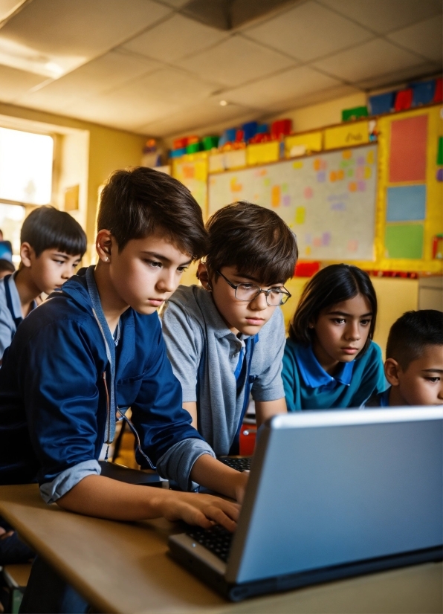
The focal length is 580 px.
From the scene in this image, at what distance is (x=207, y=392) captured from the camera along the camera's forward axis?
4.62 ft

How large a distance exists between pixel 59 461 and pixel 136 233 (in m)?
0.40

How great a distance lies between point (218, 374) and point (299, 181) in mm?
3133

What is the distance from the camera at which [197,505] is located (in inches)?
31.9

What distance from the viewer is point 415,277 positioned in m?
3.59

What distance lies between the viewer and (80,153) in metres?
5.36

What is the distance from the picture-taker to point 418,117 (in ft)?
11.7

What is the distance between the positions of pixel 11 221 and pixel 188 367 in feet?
14.8

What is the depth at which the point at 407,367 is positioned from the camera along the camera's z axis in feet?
5.07

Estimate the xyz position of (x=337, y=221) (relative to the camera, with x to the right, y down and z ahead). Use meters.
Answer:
(0.81, -0.60, 4.03)

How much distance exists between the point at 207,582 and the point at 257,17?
298cm

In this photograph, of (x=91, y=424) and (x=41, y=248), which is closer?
(x=91, y=424)

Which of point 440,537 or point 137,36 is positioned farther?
point 137,36

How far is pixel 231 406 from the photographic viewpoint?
4.75 feet

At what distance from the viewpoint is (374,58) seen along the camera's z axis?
135 inches

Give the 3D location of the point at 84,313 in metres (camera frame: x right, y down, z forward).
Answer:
(-0.23, 0.01, 0.96)

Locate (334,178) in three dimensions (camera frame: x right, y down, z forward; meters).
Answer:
(0.78, -0.90, 4.04)

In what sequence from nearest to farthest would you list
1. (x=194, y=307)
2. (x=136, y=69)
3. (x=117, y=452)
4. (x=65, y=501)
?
(x=65, y=501), (x=194, y=307), (x=117, y=452), (x=136, y=69)

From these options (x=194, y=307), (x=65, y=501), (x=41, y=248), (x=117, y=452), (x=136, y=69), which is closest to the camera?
(x=65, y=501)

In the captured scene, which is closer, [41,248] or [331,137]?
[41,248]

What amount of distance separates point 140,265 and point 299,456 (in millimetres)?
545

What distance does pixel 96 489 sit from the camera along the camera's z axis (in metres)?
0.85

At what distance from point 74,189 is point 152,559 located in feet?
16.8
